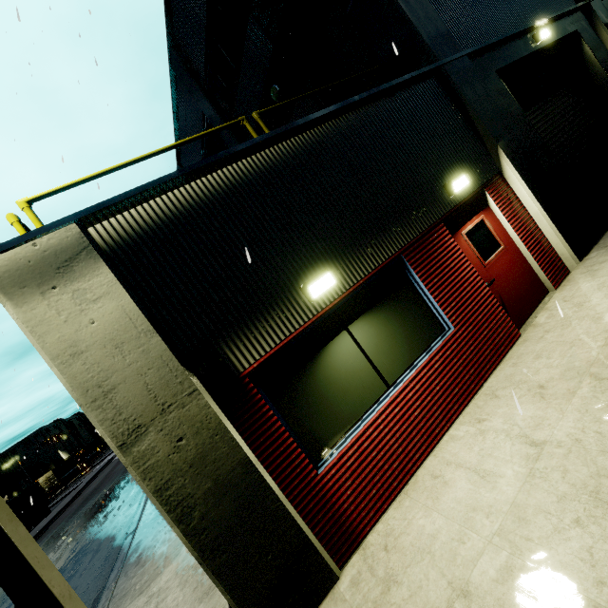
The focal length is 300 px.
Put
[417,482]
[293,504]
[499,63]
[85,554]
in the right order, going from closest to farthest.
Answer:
[293,504] → [417,482] → [499,63] → [85,554]

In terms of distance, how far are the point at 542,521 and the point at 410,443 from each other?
1.75 metres

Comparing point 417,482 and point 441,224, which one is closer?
point 417,482

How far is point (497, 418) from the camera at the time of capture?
3.97m

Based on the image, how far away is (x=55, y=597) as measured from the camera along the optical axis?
2.04 meters

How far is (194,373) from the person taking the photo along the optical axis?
3535mm

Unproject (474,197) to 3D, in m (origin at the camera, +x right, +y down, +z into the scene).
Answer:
(3.39, -2.12, 6.04)

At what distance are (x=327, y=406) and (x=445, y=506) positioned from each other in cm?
169

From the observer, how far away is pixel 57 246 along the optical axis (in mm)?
3166

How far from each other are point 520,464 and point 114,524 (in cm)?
1551

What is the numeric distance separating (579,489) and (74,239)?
5401 mm

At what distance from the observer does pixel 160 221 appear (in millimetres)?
3777

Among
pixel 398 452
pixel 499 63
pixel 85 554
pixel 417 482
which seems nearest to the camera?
pixel 417 482

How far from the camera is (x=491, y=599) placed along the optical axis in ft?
7.81

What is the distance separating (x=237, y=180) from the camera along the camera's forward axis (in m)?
4.25

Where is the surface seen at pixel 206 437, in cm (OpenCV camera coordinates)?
(-104, 143, 325)

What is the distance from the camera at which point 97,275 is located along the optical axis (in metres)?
3.23

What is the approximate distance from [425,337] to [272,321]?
2.57 m

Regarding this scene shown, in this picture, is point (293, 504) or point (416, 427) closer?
point (293, 504)

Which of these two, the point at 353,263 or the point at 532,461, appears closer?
the point at 532,461

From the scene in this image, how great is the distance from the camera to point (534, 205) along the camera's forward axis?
6.20 m

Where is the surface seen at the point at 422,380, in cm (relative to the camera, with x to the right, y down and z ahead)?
(178, 115, 457)

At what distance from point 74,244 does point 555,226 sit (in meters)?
8.15
